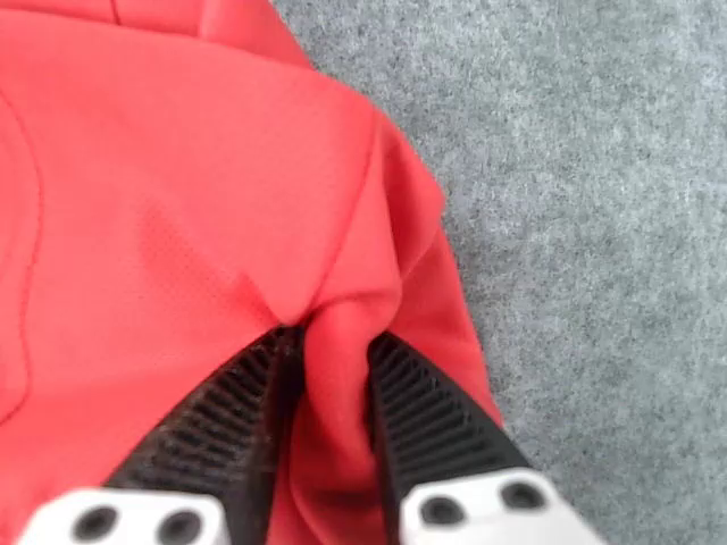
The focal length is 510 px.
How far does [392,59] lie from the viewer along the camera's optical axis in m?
0.14

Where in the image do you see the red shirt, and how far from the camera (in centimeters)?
[206, 183], 12.9 centimeters

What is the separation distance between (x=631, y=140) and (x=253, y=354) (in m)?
0.12

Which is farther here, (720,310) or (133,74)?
(720,310)

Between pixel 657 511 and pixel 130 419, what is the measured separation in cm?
15.1

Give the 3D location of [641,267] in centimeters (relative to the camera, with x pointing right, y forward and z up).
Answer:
(8.2, 14.9, -0.1)

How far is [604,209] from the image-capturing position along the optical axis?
148mm

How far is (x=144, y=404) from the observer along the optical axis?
0.13 m

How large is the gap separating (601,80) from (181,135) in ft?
0.38

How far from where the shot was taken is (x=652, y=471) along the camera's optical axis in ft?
0.50

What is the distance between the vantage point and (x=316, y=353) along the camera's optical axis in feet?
0.39

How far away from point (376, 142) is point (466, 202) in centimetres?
4.1

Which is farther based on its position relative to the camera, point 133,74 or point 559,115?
point 559,115

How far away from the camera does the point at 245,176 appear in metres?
0.13

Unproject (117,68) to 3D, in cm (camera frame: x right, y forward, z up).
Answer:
(-5.8, 12.6, 4.8)

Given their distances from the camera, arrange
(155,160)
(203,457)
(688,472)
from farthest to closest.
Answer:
(688,472) > (155,160) > (203,457)

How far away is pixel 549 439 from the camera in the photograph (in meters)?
0.15

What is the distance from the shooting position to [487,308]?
14.7cm
